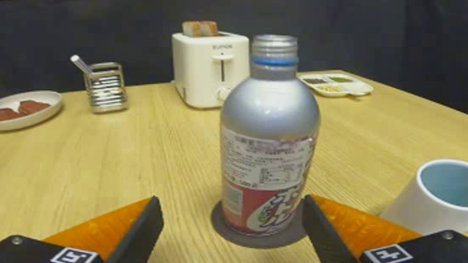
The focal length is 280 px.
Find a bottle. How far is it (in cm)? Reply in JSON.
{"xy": [272, 108], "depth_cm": 15.1}
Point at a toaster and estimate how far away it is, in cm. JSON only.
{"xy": [211, 63], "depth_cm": 44.6}
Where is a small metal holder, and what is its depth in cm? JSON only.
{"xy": [105, 84], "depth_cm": 45.7}
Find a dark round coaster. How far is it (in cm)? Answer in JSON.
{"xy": [291, 234], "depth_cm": 19.2}
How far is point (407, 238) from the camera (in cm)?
8.1
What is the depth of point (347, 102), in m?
0.48
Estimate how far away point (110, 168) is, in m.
0.29
